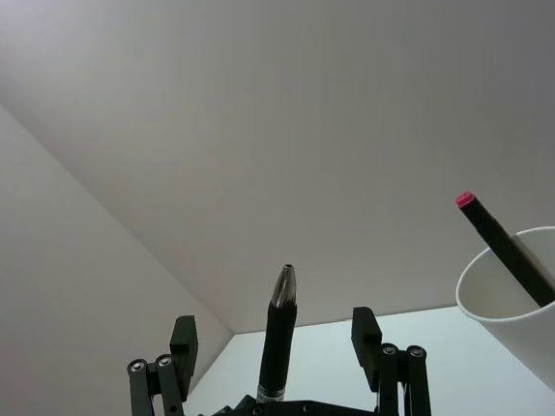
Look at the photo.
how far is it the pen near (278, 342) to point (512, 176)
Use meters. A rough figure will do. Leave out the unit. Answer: 0.27
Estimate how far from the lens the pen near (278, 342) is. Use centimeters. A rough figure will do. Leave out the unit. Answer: 15
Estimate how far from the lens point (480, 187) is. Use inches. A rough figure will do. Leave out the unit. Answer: 14
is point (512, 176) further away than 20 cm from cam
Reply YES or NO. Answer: YES
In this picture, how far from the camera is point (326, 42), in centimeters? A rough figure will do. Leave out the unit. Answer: 33
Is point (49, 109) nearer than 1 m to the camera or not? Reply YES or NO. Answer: YES
